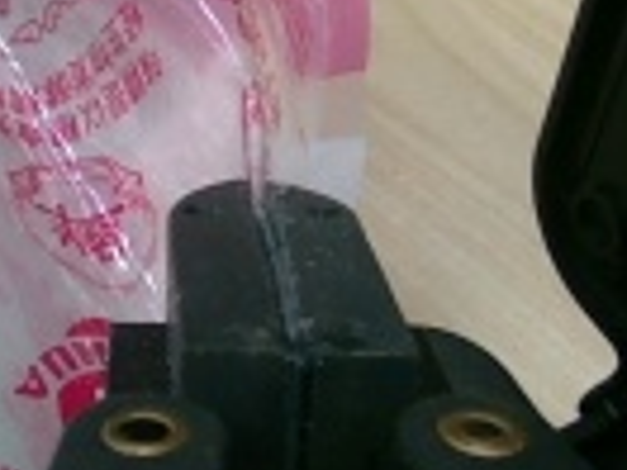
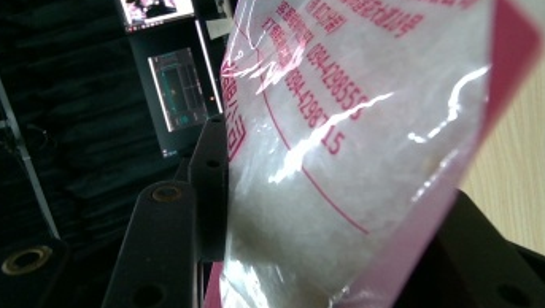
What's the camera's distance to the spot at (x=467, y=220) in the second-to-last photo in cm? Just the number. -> 26.9
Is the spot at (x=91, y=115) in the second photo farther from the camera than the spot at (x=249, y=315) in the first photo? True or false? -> true
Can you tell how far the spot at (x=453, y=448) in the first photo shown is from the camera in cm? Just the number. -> 7.2
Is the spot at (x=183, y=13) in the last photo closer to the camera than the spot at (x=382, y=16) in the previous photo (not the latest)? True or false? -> false
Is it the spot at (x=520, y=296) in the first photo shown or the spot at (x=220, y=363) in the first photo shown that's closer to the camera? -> spot at (x=220, y=363) in the first photo shown
